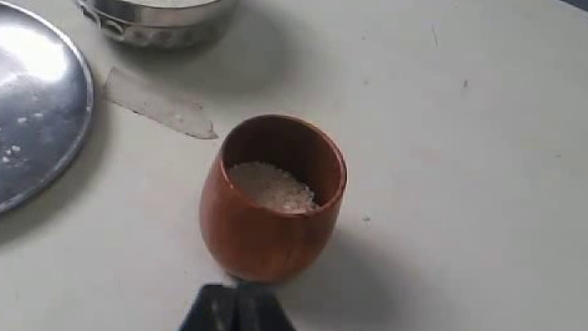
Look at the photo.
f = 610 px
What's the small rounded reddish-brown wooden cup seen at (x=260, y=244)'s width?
0.069 meters.
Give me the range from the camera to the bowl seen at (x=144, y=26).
0.401 meters.
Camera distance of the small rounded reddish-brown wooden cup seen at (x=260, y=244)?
0.304 meters.
